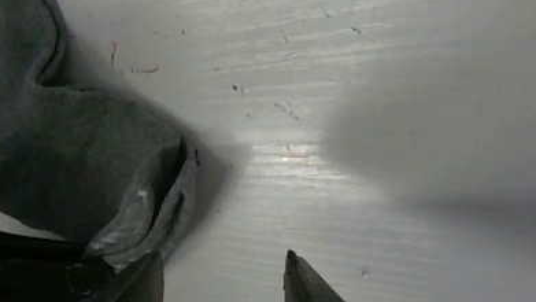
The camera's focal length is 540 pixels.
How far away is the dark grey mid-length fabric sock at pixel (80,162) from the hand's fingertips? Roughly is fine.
11 centimetres.

